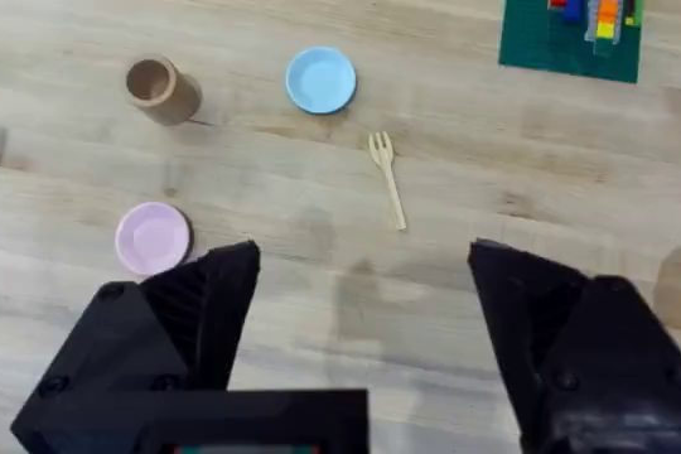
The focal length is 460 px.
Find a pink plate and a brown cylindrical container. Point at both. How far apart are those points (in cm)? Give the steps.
Pink plate: pixel (151, 237), depth ~ 50.2 cm
Brown cylindrical container: pixel (163, 90), depth ~ 50.8 cm
Difference in the image plane ~ 16.3 cm
Depth difference = 50.8 - 50.2 = 0.6 cm
Total distance = sqrt(difference in the image plane**2 + depth difference**2) = sqrt(16.3**2 + 0.6**2) = 16.3 cm
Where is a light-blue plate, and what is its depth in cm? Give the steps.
Location: (320, 73)
Edges: (286, 80), (356, 80)
Apparent size = 356 - 286 = 70 px
Physical size ~ 7.8 cm
Distance from the camera = focal length * physical size / apparent size = 460 * 7.8 / 70 = 51.3 cm
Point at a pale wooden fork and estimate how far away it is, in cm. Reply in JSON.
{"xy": [382, 150], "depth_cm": 51.6}
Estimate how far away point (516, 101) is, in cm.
53.0
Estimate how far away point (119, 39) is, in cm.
53.8
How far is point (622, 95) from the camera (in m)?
0.53
